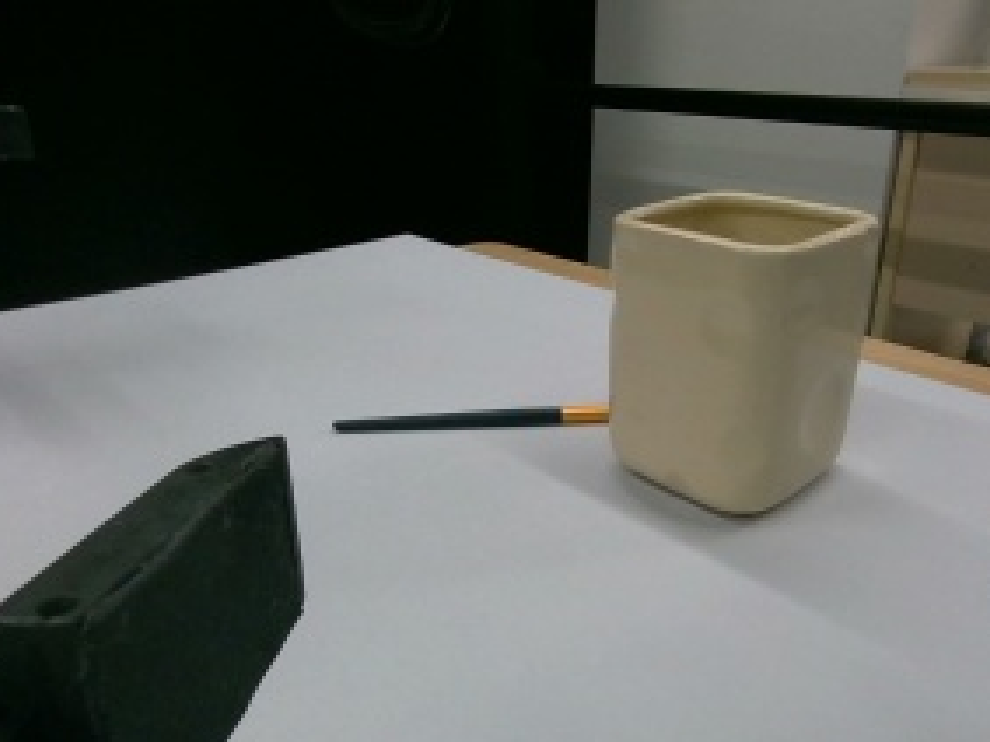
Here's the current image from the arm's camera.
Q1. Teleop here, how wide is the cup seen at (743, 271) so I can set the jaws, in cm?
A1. 9.5 cm

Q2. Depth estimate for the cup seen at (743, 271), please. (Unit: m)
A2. 0.245 m

